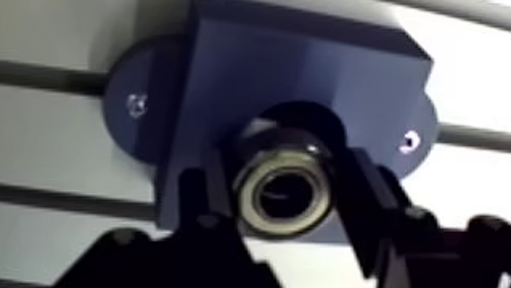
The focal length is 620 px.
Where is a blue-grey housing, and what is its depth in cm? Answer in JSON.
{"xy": [302, 68], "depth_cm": 17.7}
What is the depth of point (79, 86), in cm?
20.9
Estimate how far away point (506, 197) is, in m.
0.24
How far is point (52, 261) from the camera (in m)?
0.24
